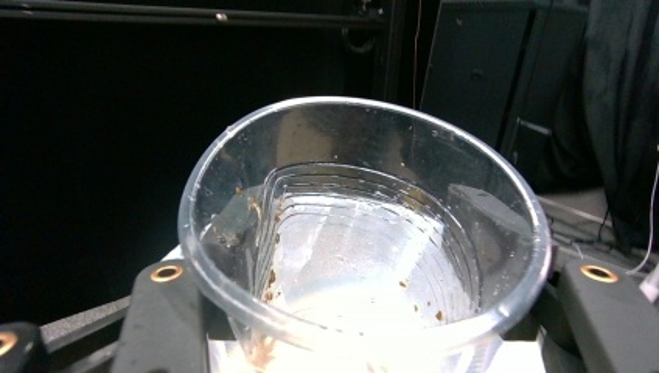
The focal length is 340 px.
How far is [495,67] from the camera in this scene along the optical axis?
4.481 feet

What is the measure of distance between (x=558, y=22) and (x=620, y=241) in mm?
1242

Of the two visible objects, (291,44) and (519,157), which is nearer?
(291,44)

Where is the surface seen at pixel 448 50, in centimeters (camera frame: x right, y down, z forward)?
(52.0, -59.1, 144.9)

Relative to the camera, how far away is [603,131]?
5.610 ft

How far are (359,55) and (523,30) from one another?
0.623 meters

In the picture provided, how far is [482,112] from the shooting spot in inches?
56.95

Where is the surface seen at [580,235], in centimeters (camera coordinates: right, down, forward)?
(145.0, 27.7, 192.0)

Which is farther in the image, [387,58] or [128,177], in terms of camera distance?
[387,58]

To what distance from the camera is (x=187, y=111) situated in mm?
998

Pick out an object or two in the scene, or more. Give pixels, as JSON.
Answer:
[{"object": "cup", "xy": [361, 233]}, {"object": "small dark scrap", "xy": [232, 238]}]

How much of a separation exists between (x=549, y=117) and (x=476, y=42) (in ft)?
1.833

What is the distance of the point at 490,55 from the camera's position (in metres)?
1.362

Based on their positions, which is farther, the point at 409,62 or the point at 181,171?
the point at 409,62

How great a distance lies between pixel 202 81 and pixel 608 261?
2067 mm

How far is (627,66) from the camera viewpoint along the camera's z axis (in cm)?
158.8

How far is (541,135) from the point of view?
4.771 ft

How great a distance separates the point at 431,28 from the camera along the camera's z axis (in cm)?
138.0
